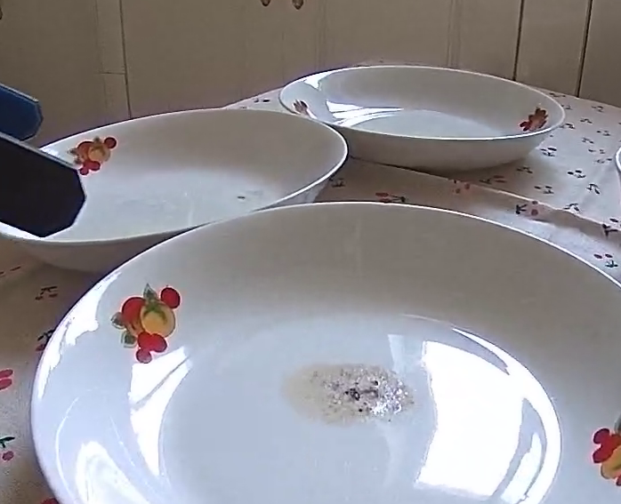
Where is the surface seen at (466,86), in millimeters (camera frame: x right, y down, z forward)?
(113, -128, 479)

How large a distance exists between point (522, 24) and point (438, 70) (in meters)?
0.39

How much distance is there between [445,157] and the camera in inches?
13.91

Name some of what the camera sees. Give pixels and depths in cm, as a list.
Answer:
- stained plate (361, 420): 17.1 cm

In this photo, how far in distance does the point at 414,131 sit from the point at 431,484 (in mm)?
331

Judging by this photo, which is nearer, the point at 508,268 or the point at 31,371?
the point at 508,268

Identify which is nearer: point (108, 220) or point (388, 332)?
point (388, 332)

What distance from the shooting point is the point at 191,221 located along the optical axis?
316 millimetres

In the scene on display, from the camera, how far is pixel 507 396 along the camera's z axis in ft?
0.58

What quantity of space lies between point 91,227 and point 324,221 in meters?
0.14

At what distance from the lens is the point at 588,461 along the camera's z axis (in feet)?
0.48

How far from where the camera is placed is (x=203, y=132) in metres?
0.39

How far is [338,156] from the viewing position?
1.012 feet

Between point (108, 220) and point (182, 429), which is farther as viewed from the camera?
point (108, 220)

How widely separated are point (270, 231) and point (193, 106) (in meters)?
1.01

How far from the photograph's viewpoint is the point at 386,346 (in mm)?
196

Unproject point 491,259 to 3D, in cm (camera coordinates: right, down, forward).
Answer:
(5.7, 0.1, 20.7)

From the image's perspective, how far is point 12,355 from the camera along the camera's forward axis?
0.767 ft
